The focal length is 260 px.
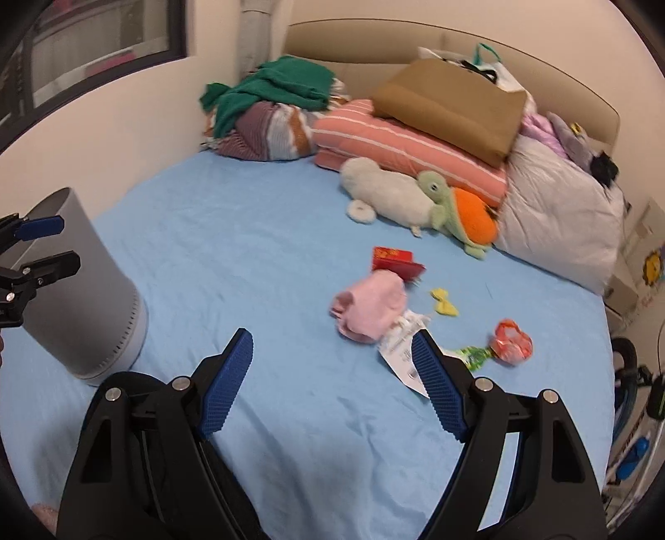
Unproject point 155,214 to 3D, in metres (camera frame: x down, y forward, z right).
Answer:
(-0.162, 0.645, -0.549)

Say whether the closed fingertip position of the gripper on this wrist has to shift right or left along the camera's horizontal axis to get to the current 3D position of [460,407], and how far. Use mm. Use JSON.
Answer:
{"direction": "right", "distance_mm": 41}

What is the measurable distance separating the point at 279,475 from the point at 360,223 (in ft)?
1.814

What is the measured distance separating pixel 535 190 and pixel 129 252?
3.497 ft

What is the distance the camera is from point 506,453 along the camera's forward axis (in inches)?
10.02

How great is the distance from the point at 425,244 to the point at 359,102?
1.928 feet

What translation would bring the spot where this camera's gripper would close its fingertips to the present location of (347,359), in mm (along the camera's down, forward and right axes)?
(108, 255, 23)

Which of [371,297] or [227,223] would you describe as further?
[227,223]

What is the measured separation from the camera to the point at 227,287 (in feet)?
1.539

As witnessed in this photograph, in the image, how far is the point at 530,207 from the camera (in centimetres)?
49.1

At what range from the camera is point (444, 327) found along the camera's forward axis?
0.430 metres

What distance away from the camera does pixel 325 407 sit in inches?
12.90

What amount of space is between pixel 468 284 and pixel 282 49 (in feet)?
4.750

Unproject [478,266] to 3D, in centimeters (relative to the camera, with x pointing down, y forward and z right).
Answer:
(-0.1, 54.2, 35.0)

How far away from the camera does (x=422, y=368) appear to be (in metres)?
0.102

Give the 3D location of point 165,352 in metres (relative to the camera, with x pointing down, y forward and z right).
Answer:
(0.150, 0.359, -0.290)

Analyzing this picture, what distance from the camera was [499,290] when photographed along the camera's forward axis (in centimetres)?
49.1

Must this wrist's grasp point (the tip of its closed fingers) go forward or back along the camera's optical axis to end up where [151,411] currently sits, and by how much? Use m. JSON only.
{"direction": "back", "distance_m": 0.071}

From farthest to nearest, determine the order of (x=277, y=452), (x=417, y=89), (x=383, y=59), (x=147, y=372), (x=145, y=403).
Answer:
(x=383, y=59) > (x=417, y=89) > (x=147, y=372) > (x=277, y=452) > (x=145, y=403)

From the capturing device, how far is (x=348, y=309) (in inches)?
14.94

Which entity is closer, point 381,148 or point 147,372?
point 147,372

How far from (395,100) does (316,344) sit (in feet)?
2.174

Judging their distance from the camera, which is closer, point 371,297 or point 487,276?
point 371,297

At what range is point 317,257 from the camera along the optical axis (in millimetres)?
533

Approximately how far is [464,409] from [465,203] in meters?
0.597

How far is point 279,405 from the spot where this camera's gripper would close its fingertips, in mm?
265

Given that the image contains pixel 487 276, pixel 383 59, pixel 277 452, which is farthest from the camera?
pixel 383 59
